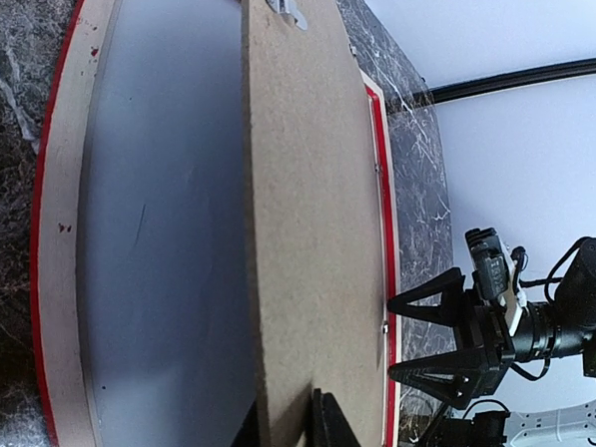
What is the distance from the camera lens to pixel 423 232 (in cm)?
52.6

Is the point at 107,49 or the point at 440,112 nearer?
the point at 107,49

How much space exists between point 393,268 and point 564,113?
0.702 meters

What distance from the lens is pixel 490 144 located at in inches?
29.63

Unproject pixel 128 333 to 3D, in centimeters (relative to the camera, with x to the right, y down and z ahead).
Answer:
(-7.7, 5.0, 13.7)

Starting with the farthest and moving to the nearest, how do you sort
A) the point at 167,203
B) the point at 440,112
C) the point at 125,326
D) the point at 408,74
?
the point at 440,112, the point at 408,74, the point at 167,203, the point at 125,326

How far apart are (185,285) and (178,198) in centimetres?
4.5

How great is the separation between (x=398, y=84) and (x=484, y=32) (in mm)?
275

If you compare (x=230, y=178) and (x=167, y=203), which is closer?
(x=167, y=203)

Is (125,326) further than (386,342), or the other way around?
(386,342)

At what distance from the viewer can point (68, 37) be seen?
120 mm

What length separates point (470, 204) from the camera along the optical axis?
2.531 ft

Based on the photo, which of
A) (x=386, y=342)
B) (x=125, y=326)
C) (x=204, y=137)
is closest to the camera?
(x=125, y=326)

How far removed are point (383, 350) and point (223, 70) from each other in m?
0.296

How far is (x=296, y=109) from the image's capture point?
99 millimetres

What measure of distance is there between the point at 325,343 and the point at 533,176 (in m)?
0.812

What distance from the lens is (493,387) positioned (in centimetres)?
23.8

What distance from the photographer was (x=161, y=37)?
165 millimetres

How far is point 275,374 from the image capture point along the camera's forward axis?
67mm

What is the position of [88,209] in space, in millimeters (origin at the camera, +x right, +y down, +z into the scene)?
(-90, -6, 129)

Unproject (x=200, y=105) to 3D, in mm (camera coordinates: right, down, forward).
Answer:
(-57, -69, 186)

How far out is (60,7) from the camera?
0.114 metres

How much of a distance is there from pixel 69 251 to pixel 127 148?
56 mm
